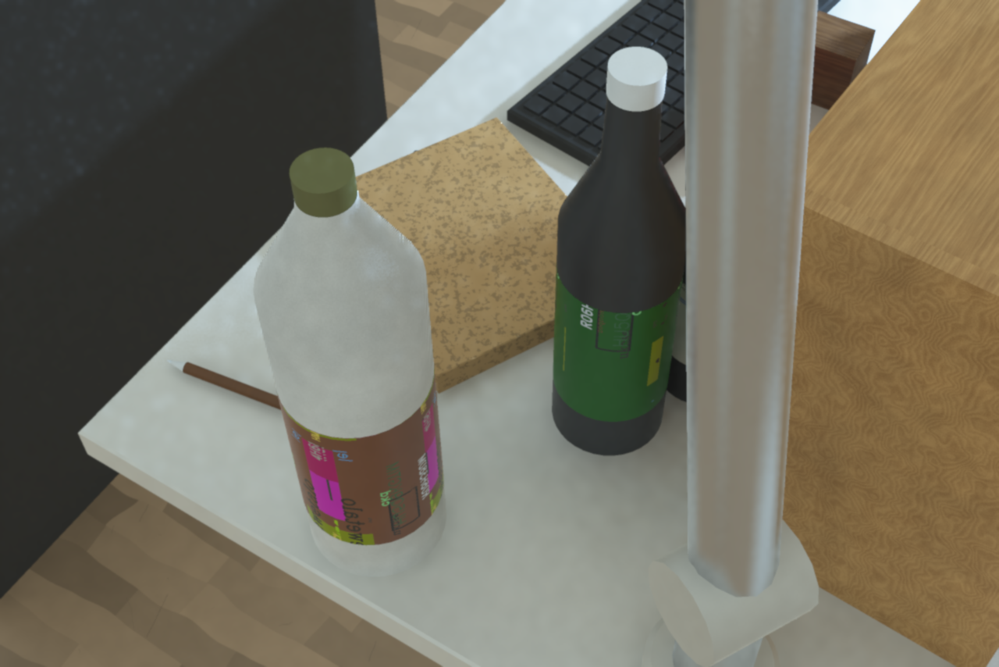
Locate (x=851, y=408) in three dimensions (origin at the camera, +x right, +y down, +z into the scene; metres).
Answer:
(0.183, 0.039, 0.687)

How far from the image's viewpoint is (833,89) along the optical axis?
107.3 centimetres

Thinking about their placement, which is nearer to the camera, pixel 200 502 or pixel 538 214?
pixel 200 502

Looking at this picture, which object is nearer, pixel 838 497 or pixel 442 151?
pixel 838 497

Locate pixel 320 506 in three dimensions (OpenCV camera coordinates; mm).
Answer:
(-105, 102, 780)

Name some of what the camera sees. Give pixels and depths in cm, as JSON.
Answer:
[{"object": "bottle", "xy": [619, 272], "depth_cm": 73.8}, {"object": "pen", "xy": [228, 383], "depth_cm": 91.4}]

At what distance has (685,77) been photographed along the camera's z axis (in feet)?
1.567

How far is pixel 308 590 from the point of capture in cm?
152.9

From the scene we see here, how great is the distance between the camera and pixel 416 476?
0.762m

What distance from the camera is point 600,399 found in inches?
32.85

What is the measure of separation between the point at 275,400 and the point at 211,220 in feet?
2.353

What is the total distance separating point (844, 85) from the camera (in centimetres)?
106.4

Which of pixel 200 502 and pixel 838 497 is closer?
pixel 838 497

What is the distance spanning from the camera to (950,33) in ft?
2.254

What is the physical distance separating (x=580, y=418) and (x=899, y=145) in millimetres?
301

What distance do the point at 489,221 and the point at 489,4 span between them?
128.9cm

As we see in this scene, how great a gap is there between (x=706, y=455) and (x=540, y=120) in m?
0.528

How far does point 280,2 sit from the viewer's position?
151.0 cm
